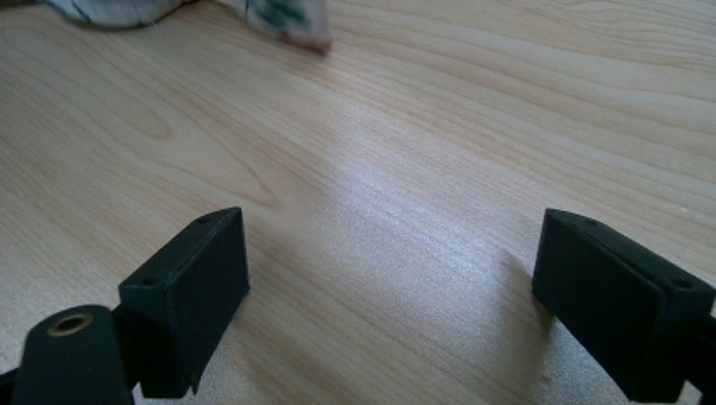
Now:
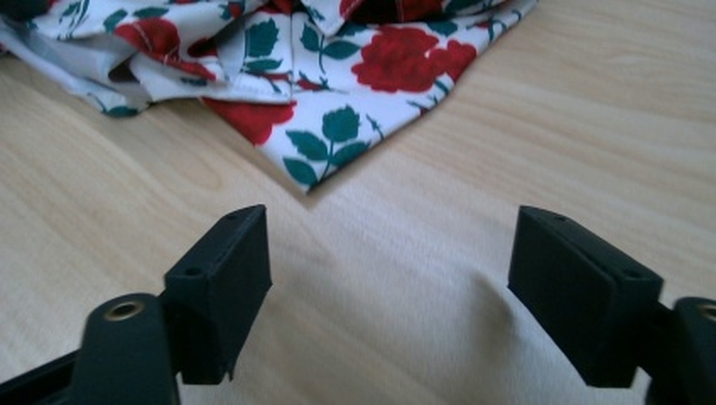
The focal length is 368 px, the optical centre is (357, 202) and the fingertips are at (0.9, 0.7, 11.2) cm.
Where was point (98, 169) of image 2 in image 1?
[44, 121]
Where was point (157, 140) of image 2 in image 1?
[107, 93]
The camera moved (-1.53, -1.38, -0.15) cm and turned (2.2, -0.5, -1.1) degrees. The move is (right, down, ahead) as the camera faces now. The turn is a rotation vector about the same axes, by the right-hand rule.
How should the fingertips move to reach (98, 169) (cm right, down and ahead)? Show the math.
Same point in image 1: (44, 121)
Lens distortion: small
Without the rotation = (44, 121) rotated by (-2.2, 0.5, 1.1) degrees = (53, 130)
Disparity in x = 53 - 98 = -45 px
Pixels from centre = 53 - 357 = -304 px
Depth = (focal length · move right - pixels from centre · move ahead) / disparity = (368 · (-1.53) - (-304) · (-0.15)) / (-45) = (-563.04 - 45.6) / (-45) = -608.64 / (-45) = 13.5 cm
Right of the camera = (x - centre x) · depth / focal length = (98 - 357) · 13.5 / 368 = -9.5 cm
Down from the camera = (y - centre y) · depth / focal length = (169 - 202) · 13.5 / 368 = -1.2 cm
Offset = (right, down, depth) - fingertips = (-9.5, -1.2, 13.5) - (0.9, 0.7, 11.2) = (-10.4, -1.9, 2.3) cm
Between the fingers? no
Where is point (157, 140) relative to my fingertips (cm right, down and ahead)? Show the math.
Same point in image 1: (107, 93)
Lens distortion: small
Without the rotation = (107, 93) rotated by (-2.2, 0.5, 1.1) degrees = (116, 104)
Disparity in x = 116 - 157 = -41 px
Pixels from centre = 116 - 357 = -241 px
Depth = (focal length · move right - pixels from centre · move ahead) / disparity = (368 · (-1.53) - (-241) · (-0.15)) / (-41) = (-563.04 - 36.15) / (-41) = -599.19 / (-41) = 14.6 cm
Right of the camera = (x - centre x) · depth / focal length = (157 - 357) · 14.6 / 368 = -7.9 cm
Down from the camera = (y - centre y) · depth / focal length = (140 - 202) · 14.6 / 368 = -2.5 cm
Offset = (right, down, depth) - fingertips = (-7.9, -2.5, 14.6) - (0.9, 0.7, 11.2) = (-8.8, -3.2, 3.4) cm
Between the fingers? no
